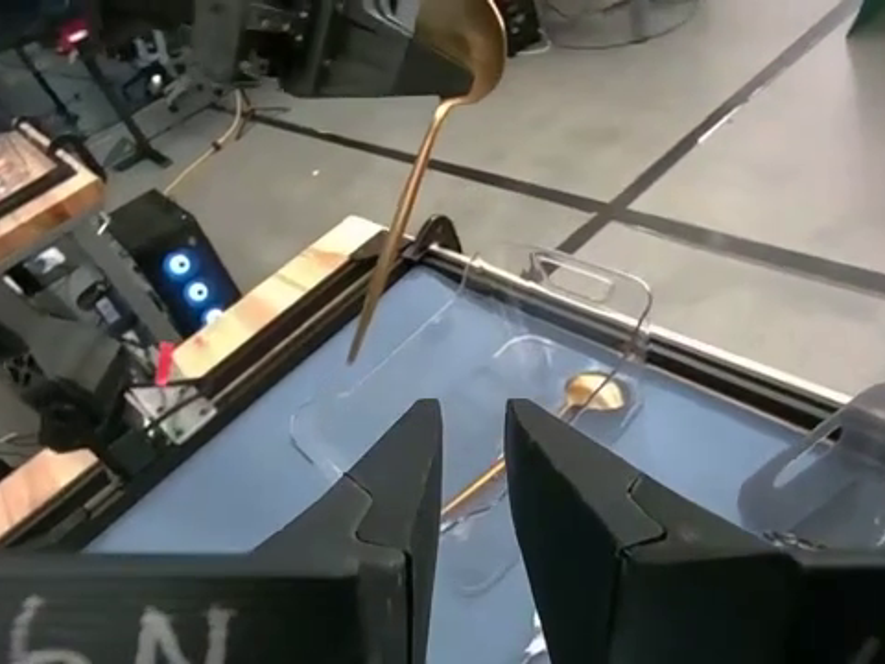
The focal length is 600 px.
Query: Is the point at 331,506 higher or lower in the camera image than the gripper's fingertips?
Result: In the camera image, the point at 331,506 appears lower than the gripper's fingertips.
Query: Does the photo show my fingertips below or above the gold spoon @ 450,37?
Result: In the photo, the fingertips are below the gold spoon @ 450,37.
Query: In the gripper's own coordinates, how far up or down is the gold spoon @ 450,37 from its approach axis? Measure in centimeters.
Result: Shift 8.4 centimeters up.
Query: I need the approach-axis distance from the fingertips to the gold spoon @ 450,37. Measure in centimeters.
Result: 21.4 centimeters ahead.
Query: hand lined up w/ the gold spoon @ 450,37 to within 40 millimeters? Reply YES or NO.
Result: NO
